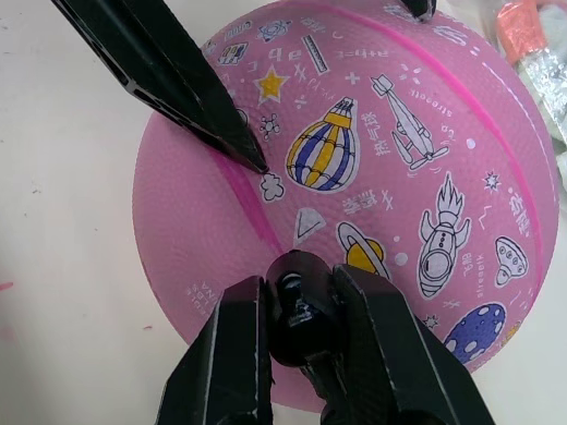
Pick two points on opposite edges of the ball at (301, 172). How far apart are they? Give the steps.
Actual size ≈ 12.6 cm
Endpoints: (139, 157), (557, 198)
Apparent size = sqrt((557 - 139)^2 + (198 - 157)^2) = 420 px
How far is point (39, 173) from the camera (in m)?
0.23
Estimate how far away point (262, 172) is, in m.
0.11
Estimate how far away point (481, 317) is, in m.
0.11
